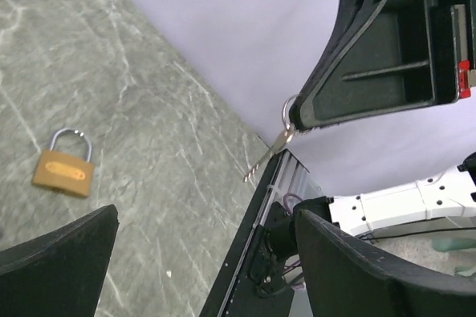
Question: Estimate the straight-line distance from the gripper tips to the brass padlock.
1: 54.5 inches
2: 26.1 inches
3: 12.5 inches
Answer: 3

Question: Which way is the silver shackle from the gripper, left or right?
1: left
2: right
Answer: 1

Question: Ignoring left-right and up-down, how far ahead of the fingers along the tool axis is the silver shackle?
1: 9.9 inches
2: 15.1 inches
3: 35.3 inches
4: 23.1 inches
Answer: 1

